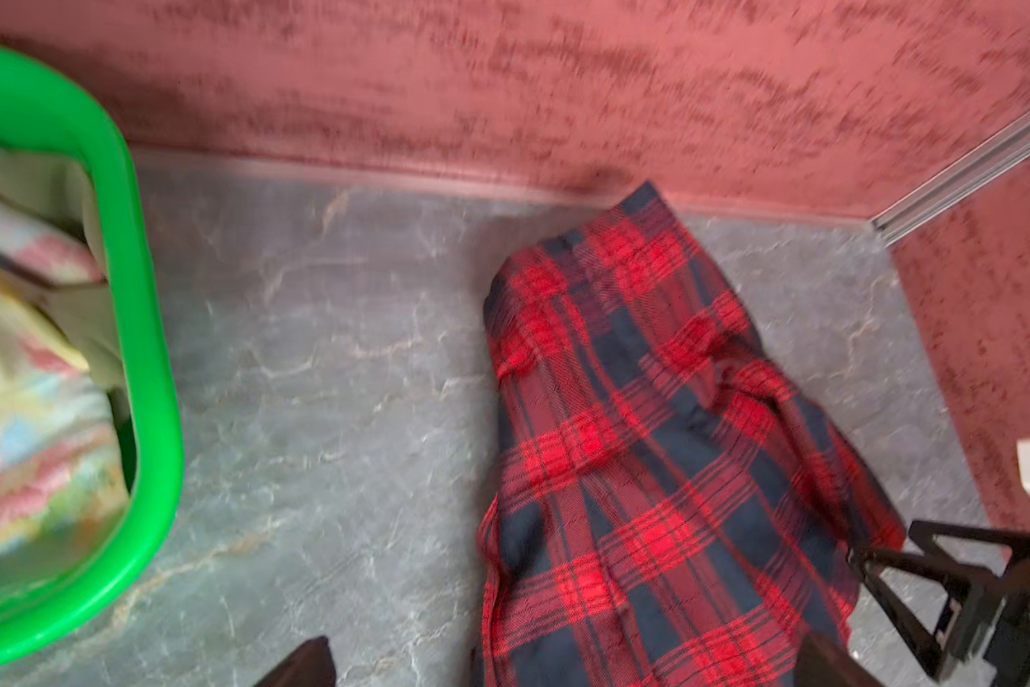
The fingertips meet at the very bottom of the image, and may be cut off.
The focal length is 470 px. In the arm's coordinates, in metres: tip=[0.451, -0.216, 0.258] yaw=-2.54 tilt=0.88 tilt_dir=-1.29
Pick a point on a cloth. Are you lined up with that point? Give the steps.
Cloth: at (687, 499)
Spot straight below the gripper: (424, 606)
Offset right in the image ≈ 0.168 m
Offset up in the image ≈ 0.063 m
Image right, in the arm's axes = (cos(yaw), sin(yaw)) = (cos(-2.54), sin(-2.54)) = (-0.824, -0.566)
Image up, in the arm's axes = (-sin(yaw), cos(yaw)) = (0.566, -0.824)
Move = offset right · image right + offset up · image up = 0.168 · (-0.824, -0.566) + 0.063 · (0.566, -0.824) = (-0.103, -0.147) m
Target = tip + move = (0.451, -0.216) + (-0.103, -0.147) = (0.348, -0.363) m
Distance to move = √((-0.103)² + (-0.147)²) = 0.179 m
Lined up (within 0.02 m)? 0.179 ≥ 0.02, so no
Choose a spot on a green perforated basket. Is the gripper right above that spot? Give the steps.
Green perforated basket: at (11, 104)
Spot straight below the gripper: (424, 606)
Offset right in the image ≈ -0.226 m
Offset up in the image ≈ 0.221 m
Image right, in the arm's axes = (cos(yaw), sin(yaw)) = (cos(-2.54), sin(-2.54)) = (-0.824, -0.566)
Image up, in the arm's axes = (-sin(yaw), cos(yaw)) = (0.566, -0.824)
Move = offset right · image right + offset up · image up = -0.226 · (-0.824, -0.566) + 0.221 · (0.566, -0.824) = (0.311, -0.054) m
Target = tip + move = (0.451, -0.216) + (0.311, -0.054) = (0.762, -0.270) m
Distance to move = √(0.311² + (-0.054)²) = 0.316 m
Lined up (within 0.02 m)? 0.316 ≥ 0.02, so no
